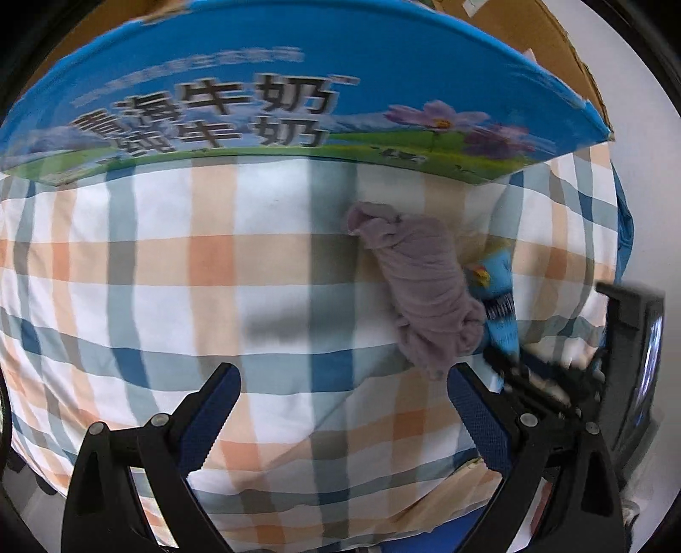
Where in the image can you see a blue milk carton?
(298, 94)

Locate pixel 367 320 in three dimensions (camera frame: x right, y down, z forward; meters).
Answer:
(0.017, 0.021, 0.161)

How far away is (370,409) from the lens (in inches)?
6.88

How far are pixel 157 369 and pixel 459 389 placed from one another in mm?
175

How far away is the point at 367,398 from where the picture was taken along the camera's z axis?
6.78 inches

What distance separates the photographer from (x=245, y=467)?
0.160 meters

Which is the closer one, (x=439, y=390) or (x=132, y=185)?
(x=132, y=185)

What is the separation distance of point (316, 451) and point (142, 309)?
160 millimetres

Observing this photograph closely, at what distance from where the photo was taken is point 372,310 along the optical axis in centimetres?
16.0

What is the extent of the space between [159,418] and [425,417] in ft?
0.637

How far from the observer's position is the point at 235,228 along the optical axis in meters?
0.136

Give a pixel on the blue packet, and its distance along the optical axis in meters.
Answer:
(498, 302), 0.160 meters

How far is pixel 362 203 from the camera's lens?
5.64 inches

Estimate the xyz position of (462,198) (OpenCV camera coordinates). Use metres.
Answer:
(0.083, -0.060, 0.156)

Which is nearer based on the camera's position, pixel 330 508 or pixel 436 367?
pixel 436 367

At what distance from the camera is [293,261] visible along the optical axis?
0.478 ft

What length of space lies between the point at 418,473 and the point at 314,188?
0.267m

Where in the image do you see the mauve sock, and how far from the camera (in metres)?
(419,285), 0.144 metres

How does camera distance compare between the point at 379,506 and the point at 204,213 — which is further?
the point at 379,506

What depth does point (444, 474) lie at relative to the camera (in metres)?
0.212
